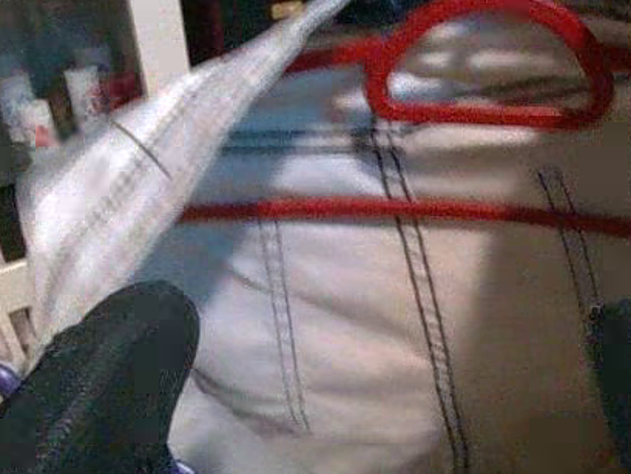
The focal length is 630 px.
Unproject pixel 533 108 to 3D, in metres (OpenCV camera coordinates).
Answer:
(0.073, -0.043, 0.211)

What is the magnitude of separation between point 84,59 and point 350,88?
2.233 feet

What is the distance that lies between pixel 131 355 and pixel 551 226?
0.19 metres

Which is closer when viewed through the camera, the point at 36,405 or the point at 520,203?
the point at 36,405

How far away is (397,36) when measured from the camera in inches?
8.15

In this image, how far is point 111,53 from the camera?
2.636ft

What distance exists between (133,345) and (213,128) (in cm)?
10.4

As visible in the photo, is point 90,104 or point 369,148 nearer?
point 369,148

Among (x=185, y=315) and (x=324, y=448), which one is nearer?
(x=185, y=315)

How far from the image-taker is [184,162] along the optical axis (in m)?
0.17

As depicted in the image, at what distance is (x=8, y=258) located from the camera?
0.77 meters

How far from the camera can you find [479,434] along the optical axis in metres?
0.26

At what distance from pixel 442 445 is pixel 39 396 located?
22.8cm

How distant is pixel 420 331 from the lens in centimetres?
25.8

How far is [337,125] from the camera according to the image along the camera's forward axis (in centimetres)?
24.3

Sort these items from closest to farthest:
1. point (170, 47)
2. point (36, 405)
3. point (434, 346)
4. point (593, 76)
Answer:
point (36, 405), point (593, 76), point (434, 346), point (170, 47)

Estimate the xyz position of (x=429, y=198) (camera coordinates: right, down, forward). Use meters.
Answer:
(0.044, -0.014, 0.244)

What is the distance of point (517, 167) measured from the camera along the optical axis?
0.23m

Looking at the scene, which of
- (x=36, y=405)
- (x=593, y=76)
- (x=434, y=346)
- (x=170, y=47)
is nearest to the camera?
(x=36, y=405)

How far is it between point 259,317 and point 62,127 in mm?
667

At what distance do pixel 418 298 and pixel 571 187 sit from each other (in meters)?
0.07

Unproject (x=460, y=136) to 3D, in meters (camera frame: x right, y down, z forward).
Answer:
(0.053, -0.036, 0.232)

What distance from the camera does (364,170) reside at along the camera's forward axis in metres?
0.25
